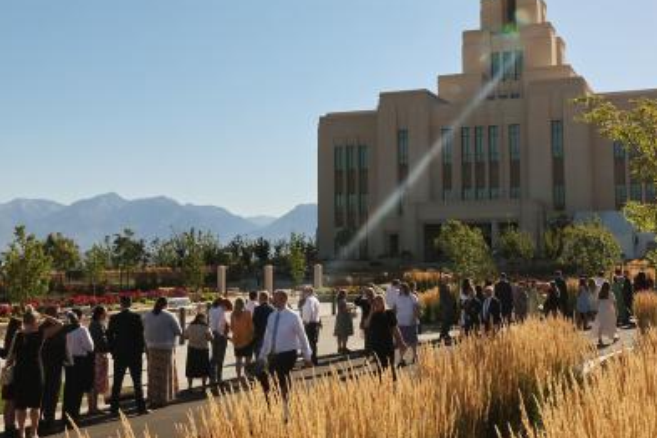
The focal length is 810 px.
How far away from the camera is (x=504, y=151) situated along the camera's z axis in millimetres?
70842

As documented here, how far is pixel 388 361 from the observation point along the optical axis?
40.6 feet

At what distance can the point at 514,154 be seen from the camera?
70.8m

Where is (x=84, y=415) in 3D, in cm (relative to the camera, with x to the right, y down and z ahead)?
(-364, 295, 1275)

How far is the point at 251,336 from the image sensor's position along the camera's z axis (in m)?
13.6

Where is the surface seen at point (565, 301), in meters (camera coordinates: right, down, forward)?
(6.31, 2.19, 21.26)

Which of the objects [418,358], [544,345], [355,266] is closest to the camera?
[418,358]

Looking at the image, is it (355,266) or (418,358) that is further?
(355,266)

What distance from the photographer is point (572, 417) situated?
393 cm

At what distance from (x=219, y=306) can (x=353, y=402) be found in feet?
34.0

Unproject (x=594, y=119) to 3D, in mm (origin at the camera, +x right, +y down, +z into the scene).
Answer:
(6355, -2365, 18900)

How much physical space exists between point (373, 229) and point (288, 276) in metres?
17.6

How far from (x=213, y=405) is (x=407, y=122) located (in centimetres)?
7045

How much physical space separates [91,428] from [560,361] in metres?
6.64

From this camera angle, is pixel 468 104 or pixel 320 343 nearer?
pixel 320 343

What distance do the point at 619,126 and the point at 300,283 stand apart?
38722 mm

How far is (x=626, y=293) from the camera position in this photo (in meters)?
24.5

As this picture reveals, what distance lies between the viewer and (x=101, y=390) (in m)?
13.0

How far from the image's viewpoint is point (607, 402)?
427cm

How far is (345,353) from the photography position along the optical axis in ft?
64.3

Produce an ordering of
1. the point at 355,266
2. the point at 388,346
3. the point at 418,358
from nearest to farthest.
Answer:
1. the point at 418,358
2. the point at 388,346
3. the point at 355,266

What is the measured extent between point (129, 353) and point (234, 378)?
3747mm
